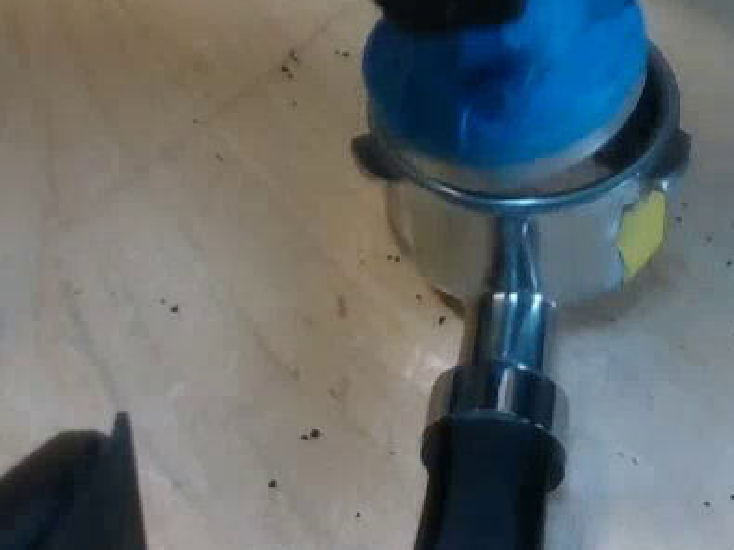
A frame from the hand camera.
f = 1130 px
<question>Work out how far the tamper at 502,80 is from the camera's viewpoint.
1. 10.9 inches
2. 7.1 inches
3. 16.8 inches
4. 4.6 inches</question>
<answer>2.</answer>
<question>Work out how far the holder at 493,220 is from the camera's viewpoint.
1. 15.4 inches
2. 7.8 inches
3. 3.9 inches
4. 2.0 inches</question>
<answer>2.</answer>
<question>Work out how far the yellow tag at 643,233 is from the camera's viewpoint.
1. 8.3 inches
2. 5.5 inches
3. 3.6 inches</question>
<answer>1.</answer>
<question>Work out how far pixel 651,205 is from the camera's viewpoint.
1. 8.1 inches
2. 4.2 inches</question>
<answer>1.</answer>
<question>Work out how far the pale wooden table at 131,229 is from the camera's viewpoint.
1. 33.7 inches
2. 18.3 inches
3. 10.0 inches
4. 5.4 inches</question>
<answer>3.</answer>
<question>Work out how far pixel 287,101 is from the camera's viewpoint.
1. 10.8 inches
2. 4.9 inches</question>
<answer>1.</answer>
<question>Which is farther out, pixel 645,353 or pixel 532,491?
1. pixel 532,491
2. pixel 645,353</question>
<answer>2.</answer>
